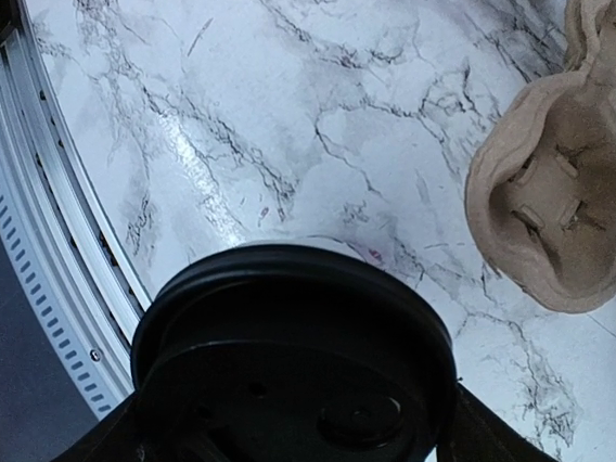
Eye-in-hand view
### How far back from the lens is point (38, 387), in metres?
about 0.276 metres

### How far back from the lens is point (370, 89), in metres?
about 0.203 metres

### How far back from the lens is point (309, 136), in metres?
about 0.211 metres

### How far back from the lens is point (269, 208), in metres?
about 0.219 metres

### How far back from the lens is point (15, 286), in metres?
about 0.264 metres

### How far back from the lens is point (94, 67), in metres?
about 0.225 metres

